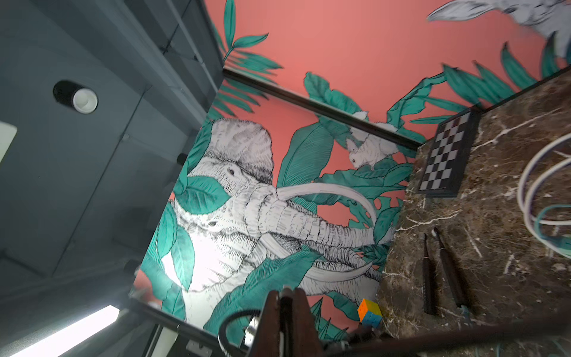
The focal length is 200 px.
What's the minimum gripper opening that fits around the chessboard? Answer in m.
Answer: Looks like 0.119 meters.
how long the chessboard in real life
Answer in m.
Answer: I make the chessboard about 0.256 meters.
